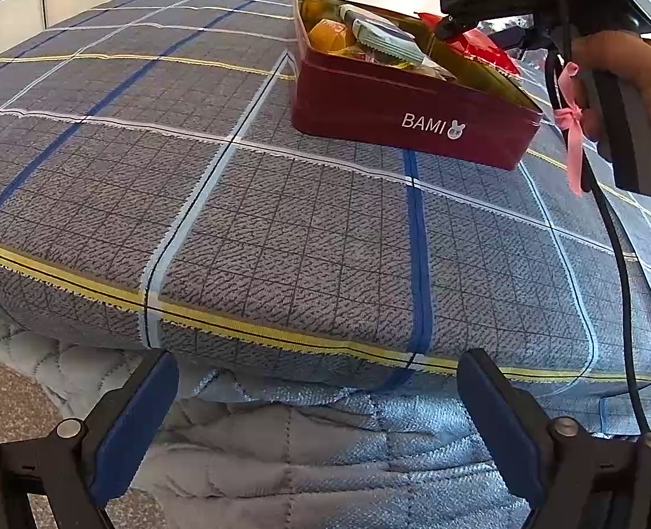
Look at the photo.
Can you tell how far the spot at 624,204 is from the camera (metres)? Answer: 0.249 metres
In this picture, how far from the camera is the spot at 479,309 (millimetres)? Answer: 130 millimetres
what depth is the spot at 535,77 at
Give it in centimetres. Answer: 48.0 centimetres
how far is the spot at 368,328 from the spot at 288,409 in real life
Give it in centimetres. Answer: 8.5 centimetres
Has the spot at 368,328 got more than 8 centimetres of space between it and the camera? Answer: yes
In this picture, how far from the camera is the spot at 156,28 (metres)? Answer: 0.249 metres
